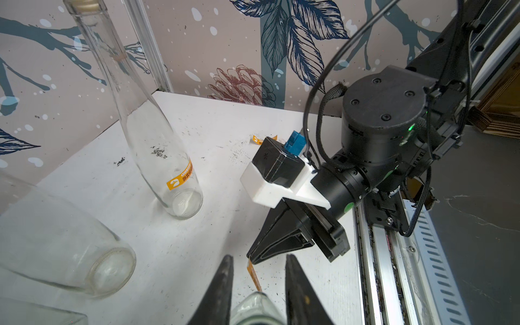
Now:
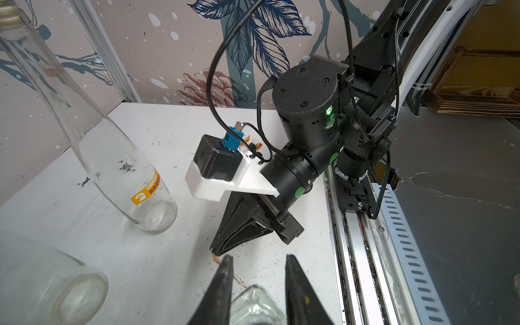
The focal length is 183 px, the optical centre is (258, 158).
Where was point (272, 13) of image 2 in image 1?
[313, 14]
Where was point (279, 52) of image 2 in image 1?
[315, 55]
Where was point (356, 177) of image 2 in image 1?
[387, 191]
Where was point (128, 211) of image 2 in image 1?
[160, 194]
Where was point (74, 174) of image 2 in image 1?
[111, 153]
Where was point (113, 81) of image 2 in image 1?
[150, 70]
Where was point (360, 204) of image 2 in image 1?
[390, 219]
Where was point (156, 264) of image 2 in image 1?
[180, 248]
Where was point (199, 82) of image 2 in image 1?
[230, 78]
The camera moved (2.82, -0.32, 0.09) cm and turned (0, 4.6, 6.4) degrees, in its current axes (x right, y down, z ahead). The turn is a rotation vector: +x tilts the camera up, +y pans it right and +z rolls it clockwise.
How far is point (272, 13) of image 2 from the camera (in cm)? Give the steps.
In image 1: (313, 14)
Lens distortion: small, but non-square pixels can throw off triangulation
Depth ≈ 48.0 cm
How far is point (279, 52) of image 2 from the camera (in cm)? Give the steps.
In image 1: (315, 55)
Lens distortion: small, but non-square pixels can throw off triangulation
Depth ≈ 55.0 cm
